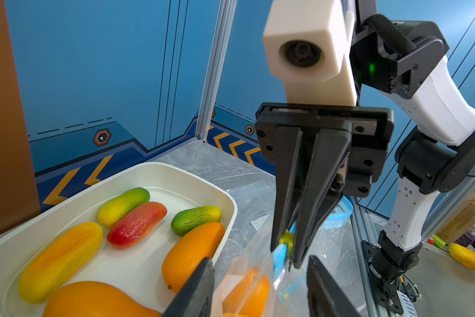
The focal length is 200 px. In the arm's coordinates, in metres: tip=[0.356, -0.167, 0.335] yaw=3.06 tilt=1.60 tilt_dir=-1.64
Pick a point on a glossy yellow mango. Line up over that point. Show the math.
Glossy yellow mango: pixel (71, 251)
Where the gripper would land: below the picture
Offset right in the picture ≈ -0.238 m
Offset up in the picture ≈ 0.166 m
Picture right, in the arm's axes = (cos(yaw), sin(yaw)) = (cos(3.06), sin(3.06)) = (-0.997, 0.082)
Picture up, in the arm's axes = (-sin(yaw), cos(yaw)) = (-0.082, -0.997)
Move = offset right × picture right + offset up × picture up = -0.238 × (-0.997, 0.082) + 0.166 × (-0.082, -0.997) = (0.224, -0.185) m
Goal = tip + move = (0.356, -0.167) + (0.224, -0.185) = (0.580, -0.352) m
Length of the move = √(0.224² + (-0.185)²) = 0.291 m
Lined up already (within 0.02 m)? 0.291 ≥ 0.02, so no
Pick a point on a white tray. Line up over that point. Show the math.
White tray: pixel (128, 269)
Where the gripper would land: below the picture
Offset right in the picture ≈ -0.158 m
Offset up in the picture ≈ 0.187 m
Picture right, in the arm's axes = (cos(yaw), sin(yaw)) = (cos(3.06), sin(3.06)) = (-0.997, 0.082)
Picture up, in the arm's axes = (-sin(yaw), cos(yaw)) = (-0.082, -0.997)
Move = offset right × picture right + offset up × picture up = -0.158 × (-0.997, 0.082) + 0.187 × (-0.082, -0.997) = (0.142, -0.199) m
Goal = tip + move = (0.356, -0.167) + (0.142, -0.199) = (0.498, -0.366) m
Length of the move = √(0.142² + (-0.199)²) = 0.244 m
Lined up already (within 0.02 m)? 0.244 ≥ 0.02, so no
